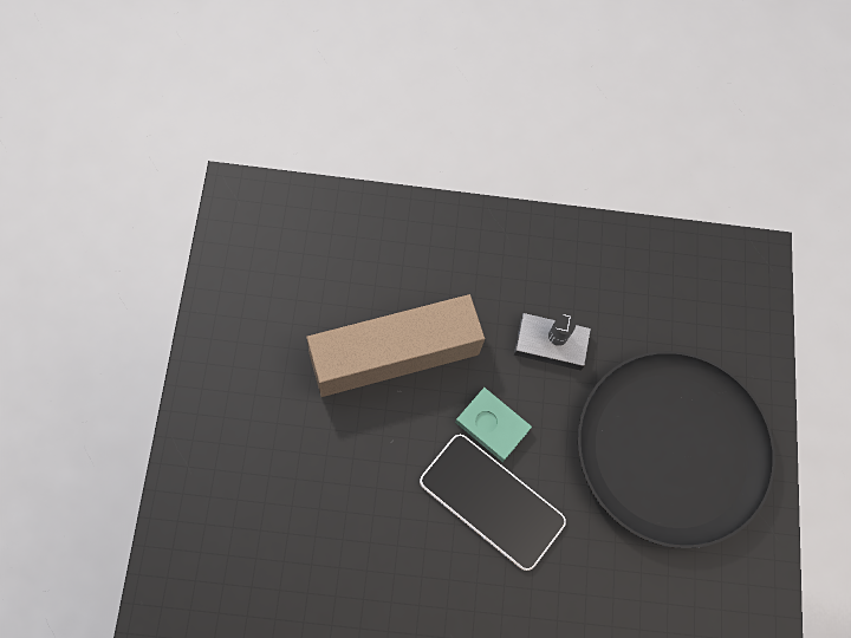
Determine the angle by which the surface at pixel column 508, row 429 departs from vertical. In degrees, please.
90
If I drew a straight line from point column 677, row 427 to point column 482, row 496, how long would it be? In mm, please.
240
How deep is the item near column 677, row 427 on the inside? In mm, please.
18
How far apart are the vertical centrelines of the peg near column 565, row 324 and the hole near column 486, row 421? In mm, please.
132
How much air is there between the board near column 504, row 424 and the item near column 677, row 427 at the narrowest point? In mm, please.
51
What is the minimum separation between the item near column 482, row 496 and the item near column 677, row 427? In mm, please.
39
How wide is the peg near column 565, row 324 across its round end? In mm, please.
23
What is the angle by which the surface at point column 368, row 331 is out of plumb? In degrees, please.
90
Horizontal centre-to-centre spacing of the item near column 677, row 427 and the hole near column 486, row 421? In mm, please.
213
